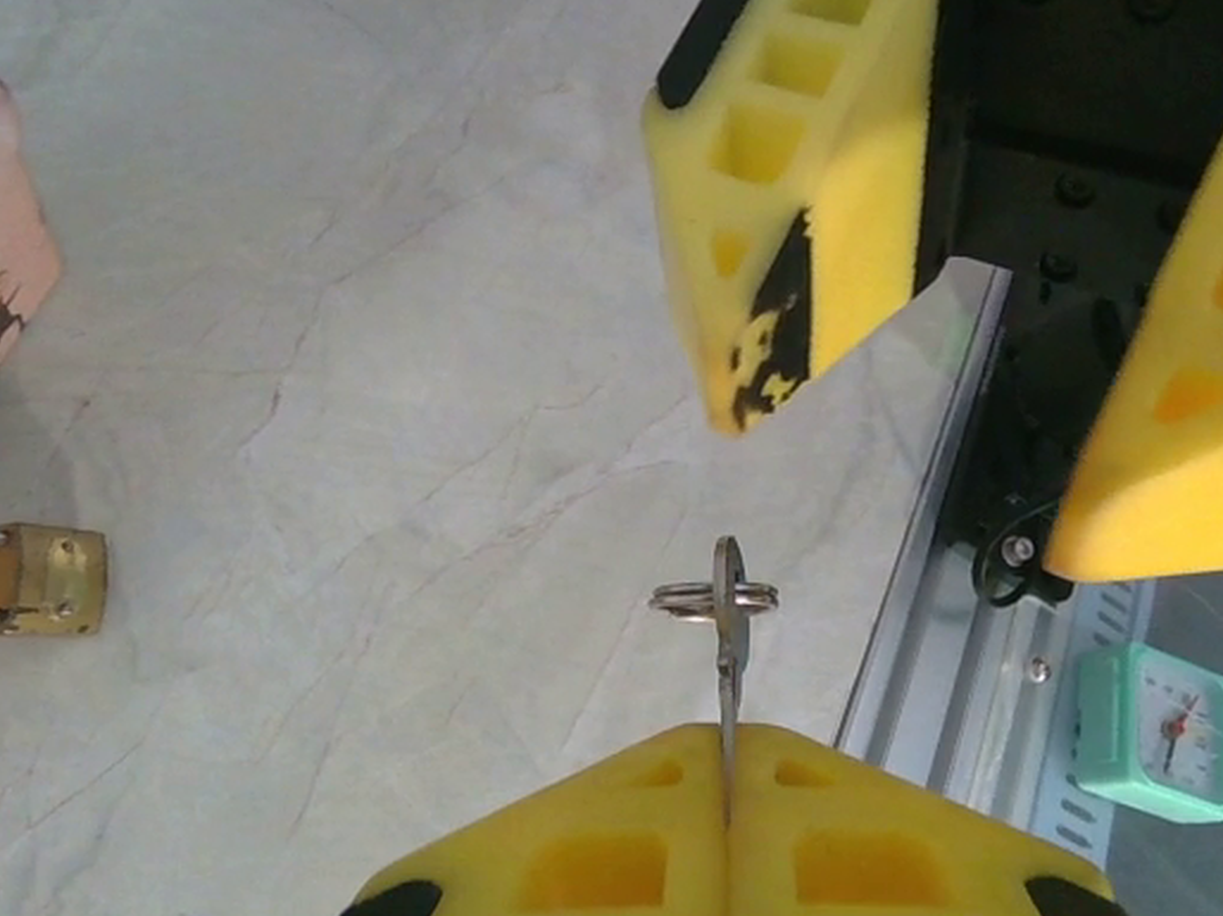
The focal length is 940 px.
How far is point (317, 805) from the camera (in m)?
0.279
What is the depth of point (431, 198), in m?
0.365
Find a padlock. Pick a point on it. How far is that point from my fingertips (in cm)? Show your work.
Where the fingertips would meet: pixel (729, 780), depth ≈ 9.3 cm
Padlock: pixel (46, 572), depth ≈ 25.2 cm
Ahead = object depth - fingertip depth = 25.2 - 9.3 = 15.9 cm
Right of the fingertips ≈ -18.5 cm
Down from the fingertips ≈ 0.5 cm
Distance = √(ahead² + right² + down²) = √(15.9² + (-18.5)² + 0.5²) = 24.4 cm
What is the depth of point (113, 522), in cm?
28.2
